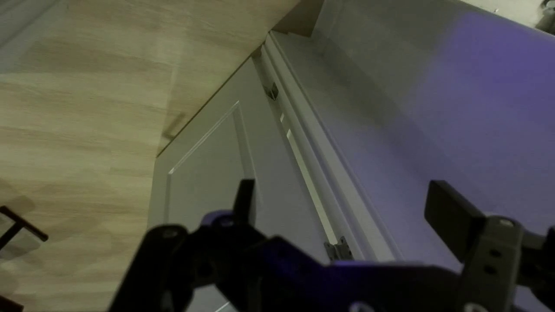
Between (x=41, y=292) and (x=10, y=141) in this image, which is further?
(x=41, y=292)

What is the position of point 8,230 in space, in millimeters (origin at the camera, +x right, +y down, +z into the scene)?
(-1517, 414, 1781)

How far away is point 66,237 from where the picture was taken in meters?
1.912

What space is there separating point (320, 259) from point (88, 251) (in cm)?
194.1

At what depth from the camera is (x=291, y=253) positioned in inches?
3.59

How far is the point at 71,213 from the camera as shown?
5.938ft

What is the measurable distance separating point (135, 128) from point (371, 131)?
3.895 ft

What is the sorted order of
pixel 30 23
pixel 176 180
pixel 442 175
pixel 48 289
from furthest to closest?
1. pixel 48 289
2. pixel 176 180
3. pixel 30 23
4. pixel 442 175

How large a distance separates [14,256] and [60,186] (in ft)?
2.156

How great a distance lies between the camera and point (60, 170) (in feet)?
5.324

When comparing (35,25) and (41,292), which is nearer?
(35,25)

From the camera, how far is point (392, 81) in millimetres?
940

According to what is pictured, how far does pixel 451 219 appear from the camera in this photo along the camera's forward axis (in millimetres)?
136

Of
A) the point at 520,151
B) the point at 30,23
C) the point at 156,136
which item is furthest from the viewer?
the point at 156,136

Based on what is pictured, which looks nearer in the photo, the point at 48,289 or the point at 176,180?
the point at 176,180

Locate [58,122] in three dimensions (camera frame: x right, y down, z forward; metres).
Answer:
(-1.021, -0.158, 1.466)

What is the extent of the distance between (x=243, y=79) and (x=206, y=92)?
247 millimetres

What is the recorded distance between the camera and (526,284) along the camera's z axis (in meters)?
0.116

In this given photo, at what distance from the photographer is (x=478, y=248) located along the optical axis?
0.093 metres

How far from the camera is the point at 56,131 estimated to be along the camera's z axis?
149.1cm

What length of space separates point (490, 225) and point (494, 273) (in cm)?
3.8

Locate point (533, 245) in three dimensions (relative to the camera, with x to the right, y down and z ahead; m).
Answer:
(0.088, 0.031, 0.111)

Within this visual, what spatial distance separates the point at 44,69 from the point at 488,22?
1557mm
